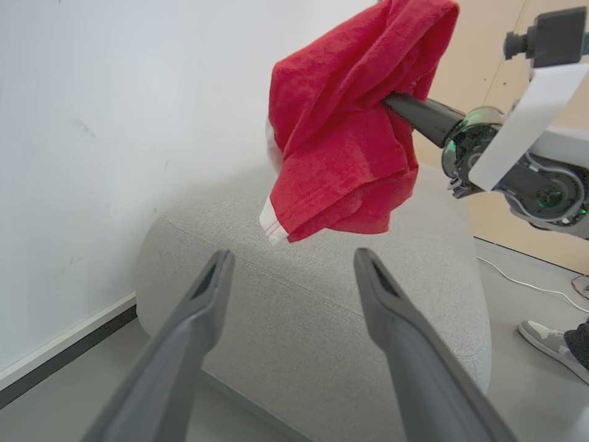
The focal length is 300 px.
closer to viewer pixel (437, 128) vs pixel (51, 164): pixel (437, 128)
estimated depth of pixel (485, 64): 126 centimeters
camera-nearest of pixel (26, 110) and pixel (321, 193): pixel (321, 193)
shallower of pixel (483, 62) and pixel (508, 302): pixel (508, 302)
